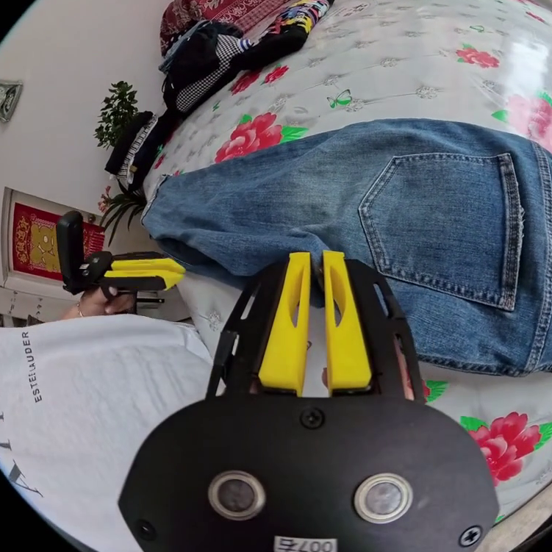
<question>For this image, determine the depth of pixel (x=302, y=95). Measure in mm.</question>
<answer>About 338 mm</answer>
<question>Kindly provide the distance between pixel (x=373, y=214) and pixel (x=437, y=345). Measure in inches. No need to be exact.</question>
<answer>About 6 in</answer>
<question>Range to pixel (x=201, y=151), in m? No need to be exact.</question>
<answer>About 0.56 m</answer>
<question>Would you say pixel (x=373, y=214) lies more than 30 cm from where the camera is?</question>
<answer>No</answer>
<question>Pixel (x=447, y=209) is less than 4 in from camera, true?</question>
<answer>No</answer>
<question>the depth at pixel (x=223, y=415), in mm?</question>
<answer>About 50 mm</answer>
